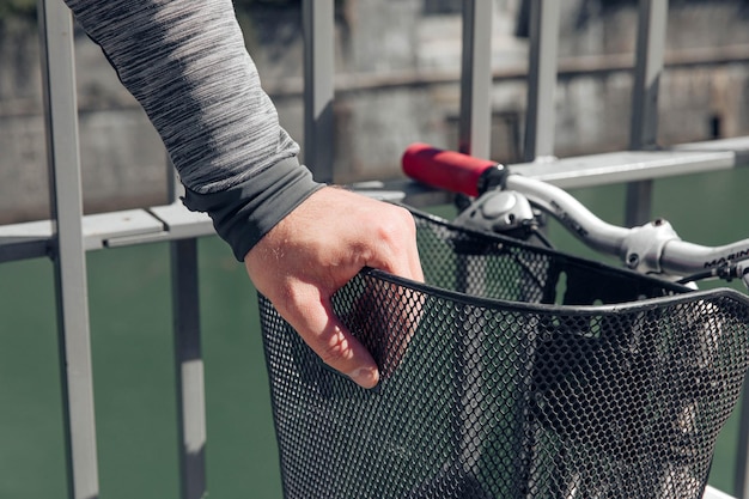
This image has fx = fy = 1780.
- Not the length, the width: how wide is the red handlebar grip near <444, 168>?
- Probably around 3 cm.
- Seen from the camera, which is farther off, the red handlebar grip near <444, 168> or the ribbed cuff near <255, 204>?
- It's the red handlebar grip.
